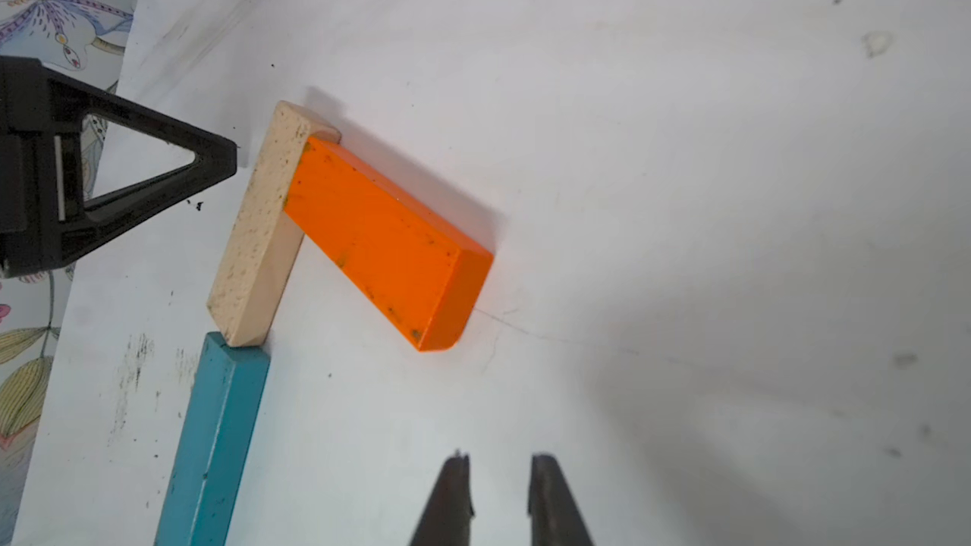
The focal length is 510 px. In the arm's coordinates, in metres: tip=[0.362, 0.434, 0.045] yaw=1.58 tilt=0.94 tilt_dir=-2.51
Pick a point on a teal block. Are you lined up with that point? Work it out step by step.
Teal block: at (230, 378)
Where the gripper would land if lowered straight down: (572, 464)
Offset right in the picture ≈ -0.136 m
Offset up in the picture ≈ 0.012 m
Picture right, in the arm's axes = (cos(yaw), sin(yaw)) = (cos(1.58), sin(1.58)) = (-0.009, 1.000)
Picture up, in the arm's axes = (-sin(yaw), cos(yaw)) = (-1.000, -0.009)
Move = offset right × picture right + offset up × picture up = -0.136 × (-0.009, 1.000) + 0.012 × (-1.000, -0.009) = (-0.011, -0.136) m
Target = tip + move = (0.362, 0.434) + (-0.011, -0.136) = (0.351, 0.298) m
Length of the move = √((-0.011)² + (-0.136)²) = 0.136 m
Lined up (within 0.02 m)? 0.136 ≥ 0.02, so no
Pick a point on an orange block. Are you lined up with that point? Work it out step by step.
Orange block: at (407, 258)
Where the gripper would land if lowered straight down: (572, 464)
Offset right in the picture ≈ -0.041 m
Offset up in the picture ≈ 0.045 m
Picture right, in the arm's axes = (cos(yaw), sin(yaw)) = (cos(1.58), sin(1.58)) = (-0.009, 1.000)
Picture up, in the arm's axes = (-sin(yaw), cos(yaw)) = (-1.000, -0.009)
Move = offset right × picture right + offset up × picture up = -0.041 × (-0.009, 1.000) + 0.045 × (-1.000, -0.009) = (-0.045, -0.041) m
Target = tip + move = (0.362, 0.434) + (-0.045, -0.041) = (0.317, 0.393) m
Length of the move = √((-0.045)² + (-0.041)²) = 0.061 m
Lined up (within 0.02 m)? 0.061 ≥ 0.02, so no
